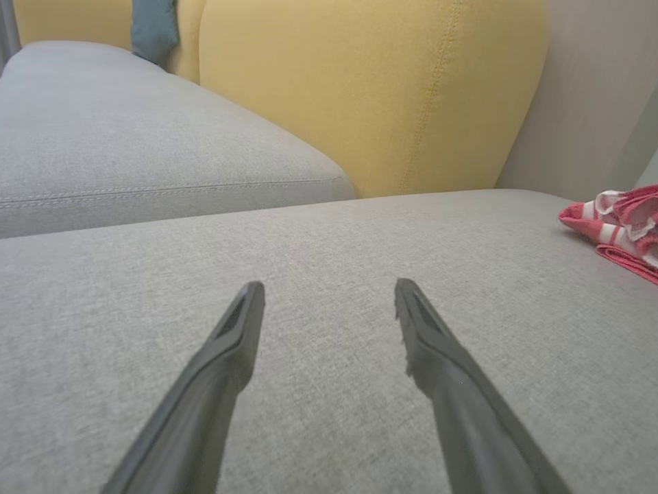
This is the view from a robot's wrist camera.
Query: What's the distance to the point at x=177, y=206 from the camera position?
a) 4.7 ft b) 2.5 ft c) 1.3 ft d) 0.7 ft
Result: c
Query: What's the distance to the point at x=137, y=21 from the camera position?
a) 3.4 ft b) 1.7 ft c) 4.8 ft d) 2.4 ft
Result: c
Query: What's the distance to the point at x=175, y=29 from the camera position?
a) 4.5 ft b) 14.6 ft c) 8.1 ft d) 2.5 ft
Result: a
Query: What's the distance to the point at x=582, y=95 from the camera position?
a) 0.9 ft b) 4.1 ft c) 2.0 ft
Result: c
